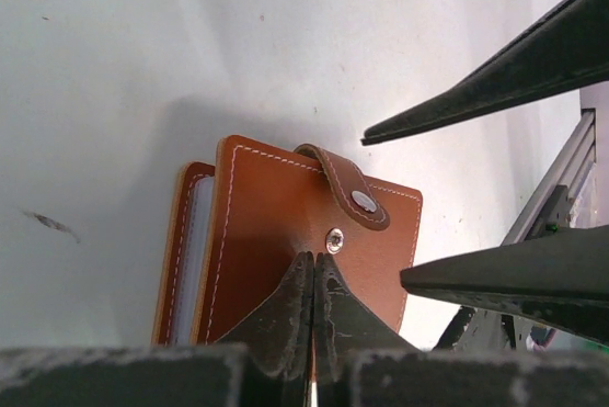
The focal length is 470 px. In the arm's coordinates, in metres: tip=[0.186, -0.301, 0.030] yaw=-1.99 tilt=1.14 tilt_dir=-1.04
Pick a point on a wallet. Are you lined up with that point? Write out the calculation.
Wallet: at (283, 204)
Where the gripper would land, going straight down: (313, 263)
Error right in the image ≈ -0.012 m
Error up in the image ≈ 0.019 m
Image right, in the arm's axes = (cos(yaw), sin(yaw)) = (cos(-1.99), sin(-1.99)) = (-0.407, -0.913)
Image up, in the arm's axes = (-sin(yaw), cos(yaw)) = (0.913, -0.407)
Move = error right * image right + error up * image up = -0.012 * (-0.407, -0.913) + 0.019 * (0.913, -0.407) = (0.022, 0.003) m
Goal = tip + move = (0.186, -0.301) + (0.022, 0.003) = (0.208, -0.298) m
Distance to move = sqrt(0.022^2 + 0.003^2) = 0.022 m
Lined up (within 0.02 m)? 0.022 >= 0.02, so no
